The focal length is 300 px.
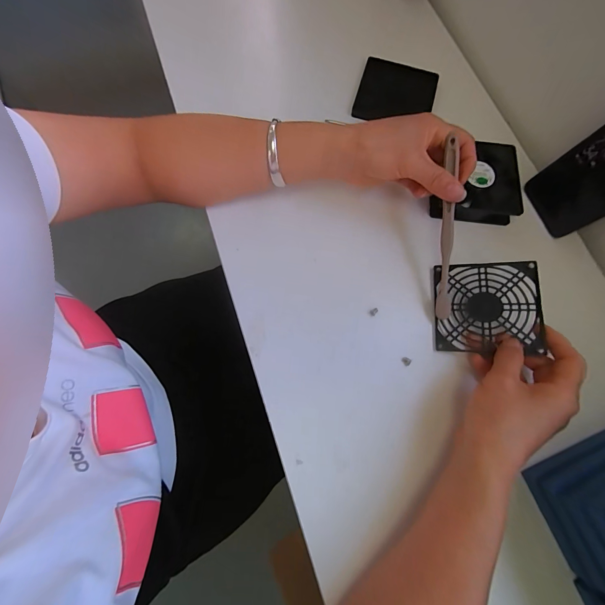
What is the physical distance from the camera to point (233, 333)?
0.534 meters

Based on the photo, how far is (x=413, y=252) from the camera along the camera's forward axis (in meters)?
0.329

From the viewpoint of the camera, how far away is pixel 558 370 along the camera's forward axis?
0.244m

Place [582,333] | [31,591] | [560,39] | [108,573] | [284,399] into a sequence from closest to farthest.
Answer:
[31,591]
[108,573]
[284,399]
[582,333]
[560,39]

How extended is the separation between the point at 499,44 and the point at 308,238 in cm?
56.4

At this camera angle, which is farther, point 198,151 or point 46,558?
point 198,151

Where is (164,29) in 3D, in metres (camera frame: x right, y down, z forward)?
(-0.274, -0.541, 0.588)

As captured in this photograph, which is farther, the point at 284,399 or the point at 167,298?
the point at 167,298

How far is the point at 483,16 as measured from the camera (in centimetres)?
52.1

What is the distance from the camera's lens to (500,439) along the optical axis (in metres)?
0.220

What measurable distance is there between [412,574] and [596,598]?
15.6 centimetres

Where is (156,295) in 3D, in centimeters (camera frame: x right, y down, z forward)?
(-26.3, -1.3, 53.5)

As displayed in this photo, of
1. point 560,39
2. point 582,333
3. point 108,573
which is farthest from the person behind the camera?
point 560,39

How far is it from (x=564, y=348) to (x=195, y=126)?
1.303ft

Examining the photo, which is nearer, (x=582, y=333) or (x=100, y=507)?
(x=100, y=507)

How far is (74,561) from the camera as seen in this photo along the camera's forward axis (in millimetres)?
175

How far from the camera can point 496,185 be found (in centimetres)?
33.1

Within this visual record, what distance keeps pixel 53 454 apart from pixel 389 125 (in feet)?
1.227

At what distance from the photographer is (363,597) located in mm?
221

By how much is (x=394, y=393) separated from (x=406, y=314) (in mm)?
81

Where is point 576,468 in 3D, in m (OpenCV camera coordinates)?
(0.230, 0.140, 0.249)

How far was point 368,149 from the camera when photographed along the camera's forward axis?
0.891 feet

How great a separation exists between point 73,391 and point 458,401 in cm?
33.8
